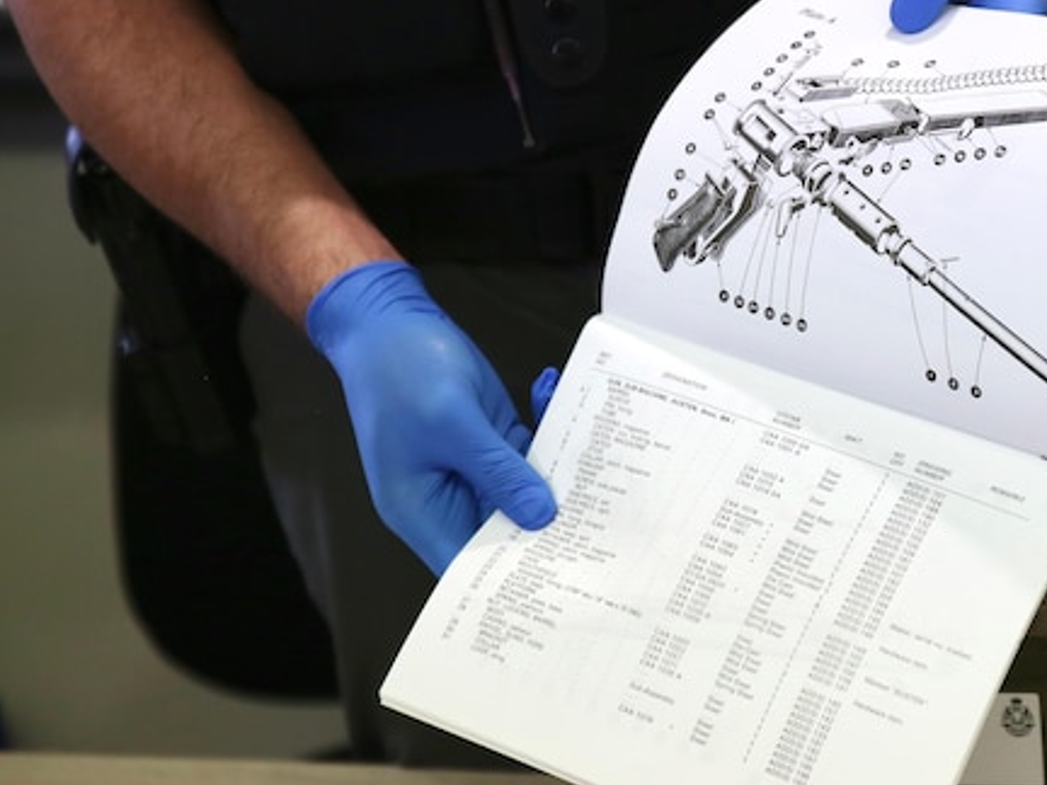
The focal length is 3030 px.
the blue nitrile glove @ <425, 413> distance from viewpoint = 1.5 m.
